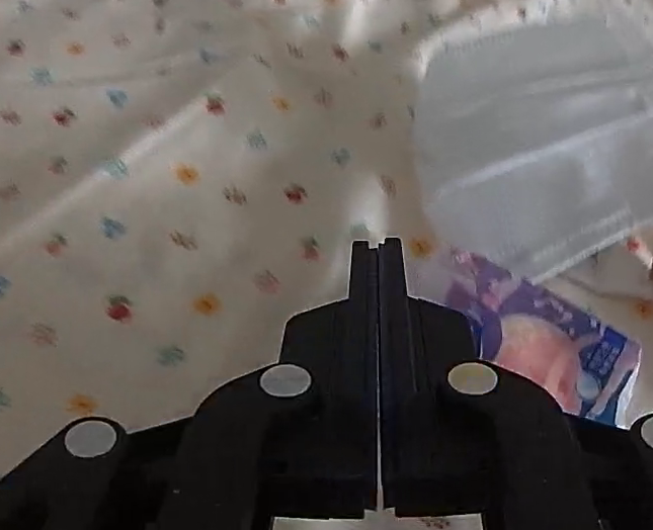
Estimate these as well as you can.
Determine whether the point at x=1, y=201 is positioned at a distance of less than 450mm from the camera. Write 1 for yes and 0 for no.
1

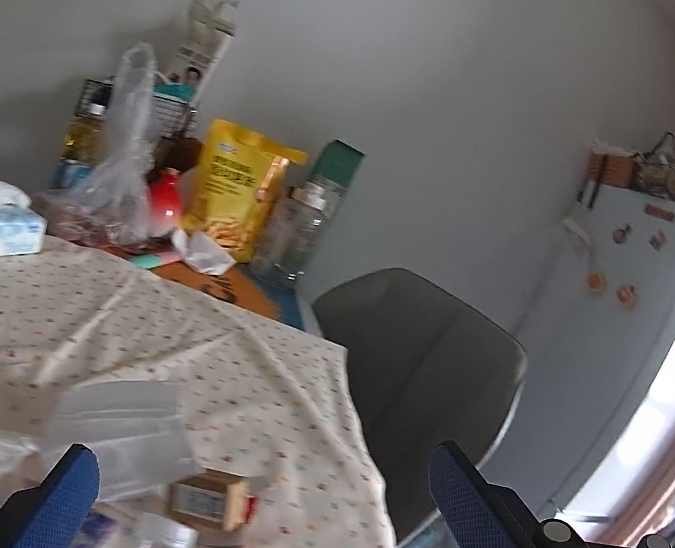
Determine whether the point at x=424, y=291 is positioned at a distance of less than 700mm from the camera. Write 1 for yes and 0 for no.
0

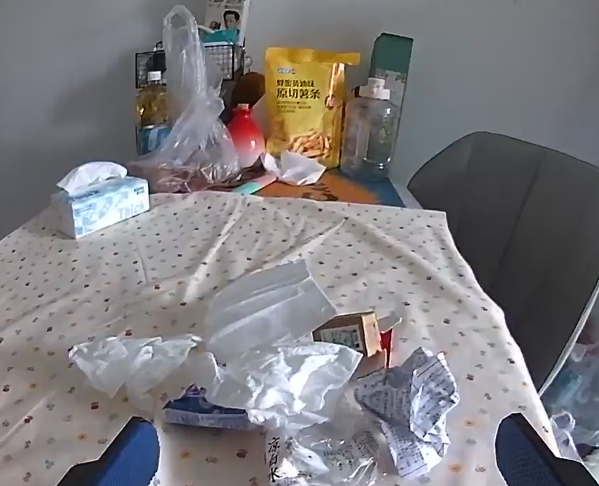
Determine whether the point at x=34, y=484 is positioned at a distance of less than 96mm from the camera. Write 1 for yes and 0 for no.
0

